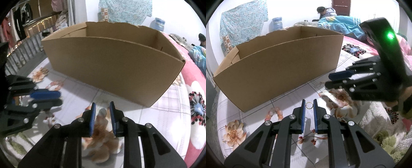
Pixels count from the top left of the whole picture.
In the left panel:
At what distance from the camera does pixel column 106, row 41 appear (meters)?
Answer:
~0.079 m
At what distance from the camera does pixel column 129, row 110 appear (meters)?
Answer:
~0.139 m
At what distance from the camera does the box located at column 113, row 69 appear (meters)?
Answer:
~0.109 m
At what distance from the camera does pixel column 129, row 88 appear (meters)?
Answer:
~0.124 m
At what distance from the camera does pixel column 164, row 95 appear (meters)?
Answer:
~0.144 m
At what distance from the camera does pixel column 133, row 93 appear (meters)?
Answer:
~0.127 m
